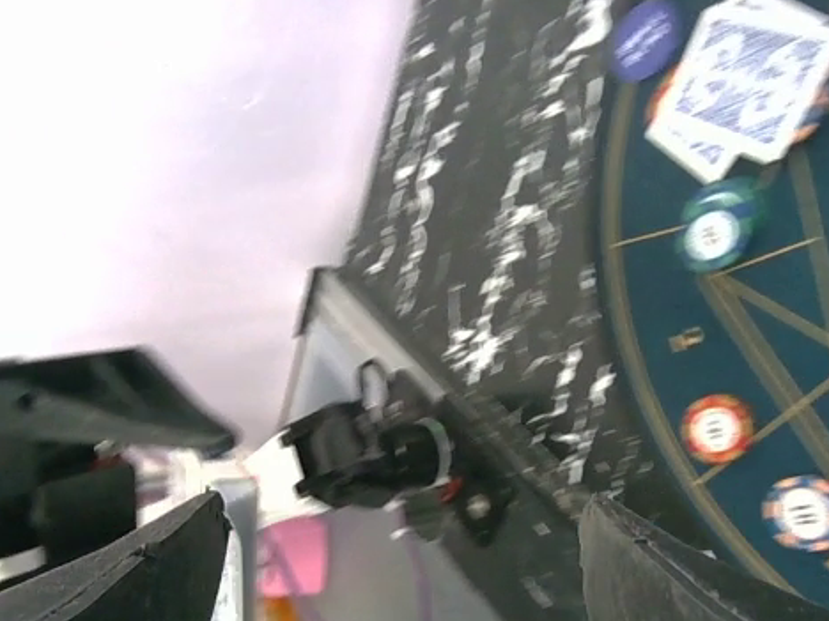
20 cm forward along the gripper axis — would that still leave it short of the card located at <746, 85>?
yes
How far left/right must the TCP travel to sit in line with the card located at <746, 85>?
7 in right
